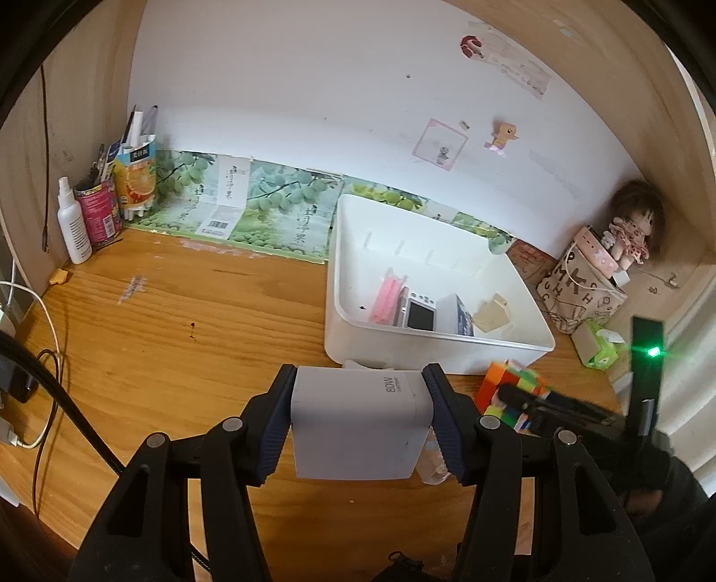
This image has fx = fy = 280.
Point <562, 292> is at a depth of 50.2 centimetres.
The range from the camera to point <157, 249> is 31.9 centimetres.
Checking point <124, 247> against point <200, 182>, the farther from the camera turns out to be point <200, 182>.
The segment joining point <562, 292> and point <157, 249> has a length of 78.4 centimetres.
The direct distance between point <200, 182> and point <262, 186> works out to 11.8 centimetres.
